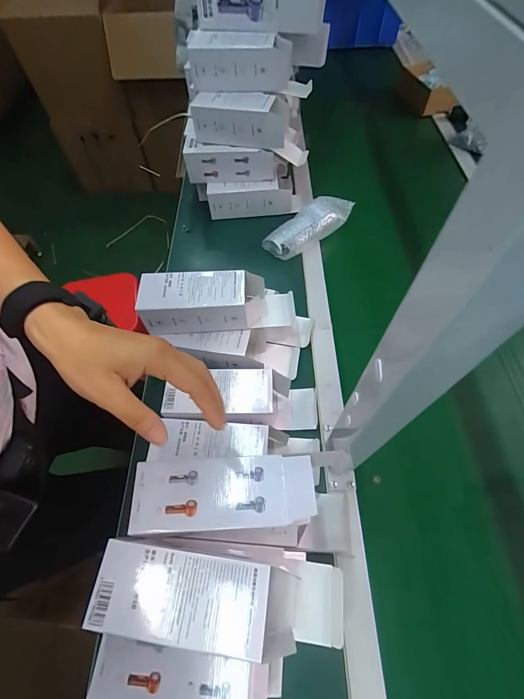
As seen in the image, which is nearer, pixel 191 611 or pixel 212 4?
pixel 191 611

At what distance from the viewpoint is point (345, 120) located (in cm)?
95.1

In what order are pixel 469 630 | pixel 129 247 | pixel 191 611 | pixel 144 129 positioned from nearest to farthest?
1. pixel 191 611
2. pixel 469 630
3. pixel 144 129
4. pixel 129 247

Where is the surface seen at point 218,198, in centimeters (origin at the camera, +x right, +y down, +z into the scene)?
(-9.9, -34.5, 73.4)

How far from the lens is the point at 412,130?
102.9 centimetres

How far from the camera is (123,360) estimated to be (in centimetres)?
24.3

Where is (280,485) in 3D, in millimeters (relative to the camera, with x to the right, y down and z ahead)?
(19, 145, 343)

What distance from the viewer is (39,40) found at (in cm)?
132.6

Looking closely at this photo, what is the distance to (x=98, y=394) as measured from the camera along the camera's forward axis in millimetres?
241

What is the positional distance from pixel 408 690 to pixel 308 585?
0.261 m

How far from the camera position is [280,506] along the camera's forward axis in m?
0.332

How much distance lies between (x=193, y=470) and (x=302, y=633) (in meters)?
0.199

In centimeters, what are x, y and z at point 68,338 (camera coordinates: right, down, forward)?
(-15.2, -0.8, 25.0)

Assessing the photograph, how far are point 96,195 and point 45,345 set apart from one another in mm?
2458

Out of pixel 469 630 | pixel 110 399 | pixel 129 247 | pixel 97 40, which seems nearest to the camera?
pixel 110 399

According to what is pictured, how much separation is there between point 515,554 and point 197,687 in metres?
0.480

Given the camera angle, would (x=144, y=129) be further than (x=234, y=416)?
Yes

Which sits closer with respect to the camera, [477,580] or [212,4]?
[477,580]

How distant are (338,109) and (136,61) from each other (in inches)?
37.12

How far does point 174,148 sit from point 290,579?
5.809 ft

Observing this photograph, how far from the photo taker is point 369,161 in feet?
3.763

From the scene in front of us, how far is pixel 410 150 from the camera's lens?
3.548 ft

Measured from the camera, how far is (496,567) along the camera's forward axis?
0.492m
